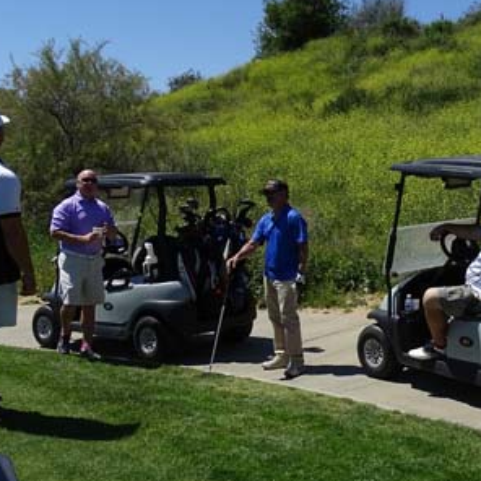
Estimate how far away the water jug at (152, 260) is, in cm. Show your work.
Opposite edges: (150, 241), (150, 281)
Actual size ≈ 39.0 cm
Size in pixels = 281 − 241 = 40 px
Focal length ≈ 860 px
Distance from the camera = focal length × actual size ÷ size in pixels = 860 × 39.0 ÷ 40 = 838.5 cm
